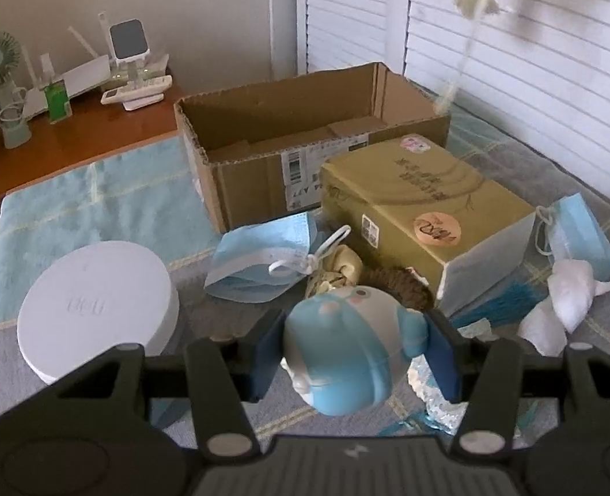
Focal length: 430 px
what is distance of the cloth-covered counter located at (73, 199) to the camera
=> It's about 40.2 cm away.
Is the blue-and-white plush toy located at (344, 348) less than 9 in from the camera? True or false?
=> True.
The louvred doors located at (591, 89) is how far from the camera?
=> 34.7 cm from the camera.
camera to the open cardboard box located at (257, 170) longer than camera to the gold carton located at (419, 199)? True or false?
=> True.
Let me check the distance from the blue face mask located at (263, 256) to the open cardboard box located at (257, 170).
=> My estimate is 7.7 cm.
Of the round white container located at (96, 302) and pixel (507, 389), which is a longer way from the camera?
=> That would be the round white container located at (96, 302).
